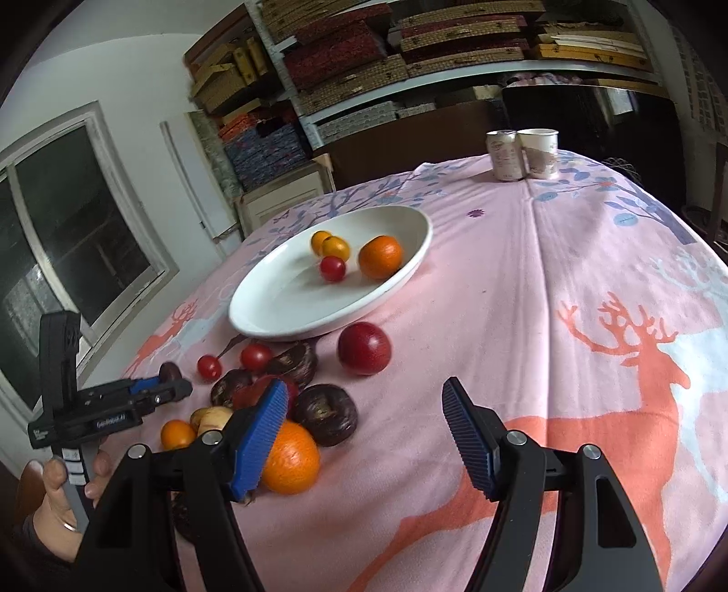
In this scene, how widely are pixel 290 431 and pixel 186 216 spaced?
1.571 m

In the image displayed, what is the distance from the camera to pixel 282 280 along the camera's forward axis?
0.376 metres

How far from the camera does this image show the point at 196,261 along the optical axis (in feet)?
4.329

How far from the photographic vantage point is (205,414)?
17.2 centimetres

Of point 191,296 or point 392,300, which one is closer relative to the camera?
point 392,300

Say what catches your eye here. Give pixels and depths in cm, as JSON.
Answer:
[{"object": "paper cup", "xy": [542, 153], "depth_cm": 34.2}, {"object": "red plum", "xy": [364, 349], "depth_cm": 18.8}, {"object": "plate", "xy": [405, 273], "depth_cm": 22.8}, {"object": "can", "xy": [503, 155], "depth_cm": 38.6}, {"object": "dark fruit", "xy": [326, 412], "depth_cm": 16.4}]

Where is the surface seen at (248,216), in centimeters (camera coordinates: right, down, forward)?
(-69.3, -55.3, 148.6)

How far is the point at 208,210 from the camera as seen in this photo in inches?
53.80

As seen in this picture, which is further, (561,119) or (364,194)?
(561,119)

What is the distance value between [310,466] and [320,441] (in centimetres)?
2.6

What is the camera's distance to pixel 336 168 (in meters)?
1.260

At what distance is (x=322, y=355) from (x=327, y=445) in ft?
0.296

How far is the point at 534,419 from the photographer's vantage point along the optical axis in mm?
125

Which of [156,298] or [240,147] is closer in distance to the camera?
[156,298]

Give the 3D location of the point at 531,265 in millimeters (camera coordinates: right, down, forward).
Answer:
(152, -42, 225)

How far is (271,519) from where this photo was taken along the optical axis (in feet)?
0.415

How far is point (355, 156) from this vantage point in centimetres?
120.6

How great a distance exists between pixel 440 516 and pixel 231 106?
1991mm
